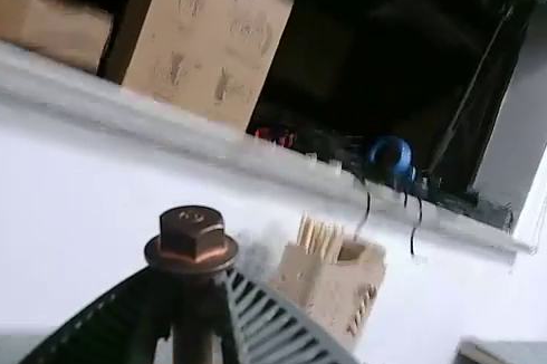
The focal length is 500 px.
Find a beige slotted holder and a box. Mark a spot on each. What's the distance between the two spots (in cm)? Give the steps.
Beige slotted holder: pixel (330, 273), depth ≈ 57.8 cm
Box: pixel (203, 24), depth ≈ 54.1 cm
Gap in the image plane ≈ 30.9 cm
Depth gap = 57.8 − 54.1 = 3.7 cm
Straight-line distance = √(gap in the image plane² + depth gap²) = √(30.9² + 3.7²) = 31.1 cm
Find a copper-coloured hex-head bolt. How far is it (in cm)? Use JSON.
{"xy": [191, 245], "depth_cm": 11.5}
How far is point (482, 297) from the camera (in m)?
1.026
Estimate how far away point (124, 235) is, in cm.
55.1
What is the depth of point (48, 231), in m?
0.497
